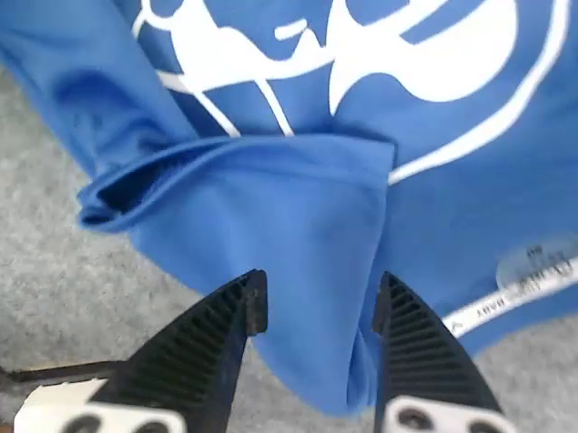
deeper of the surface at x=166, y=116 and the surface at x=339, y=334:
The surface at x=339, y=334
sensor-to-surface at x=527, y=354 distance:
189 millimeters
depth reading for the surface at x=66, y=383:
204 millimeters
